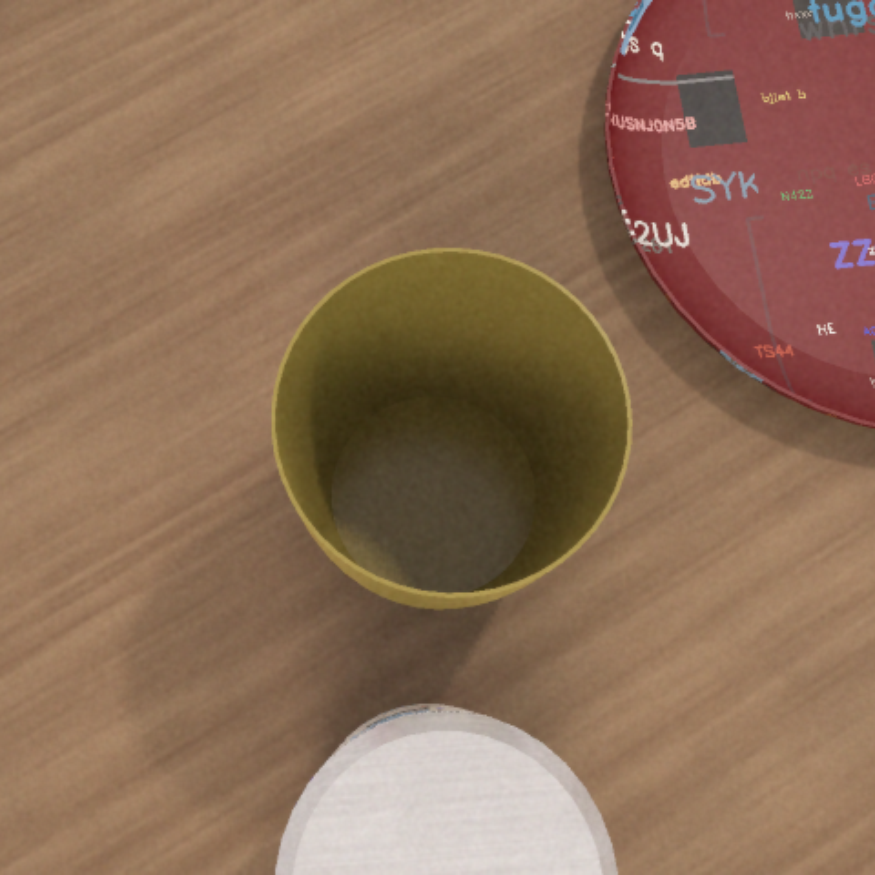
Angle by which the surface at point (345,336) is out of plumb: 2 deg
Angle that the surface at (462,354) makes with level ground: 84 deg
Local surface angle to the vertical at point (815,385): 68 deg
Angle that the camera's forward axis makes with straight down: 14 deg
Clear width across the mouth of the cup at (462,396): 8.3 cm
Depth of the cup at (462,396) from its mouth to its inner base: 10.5 cm
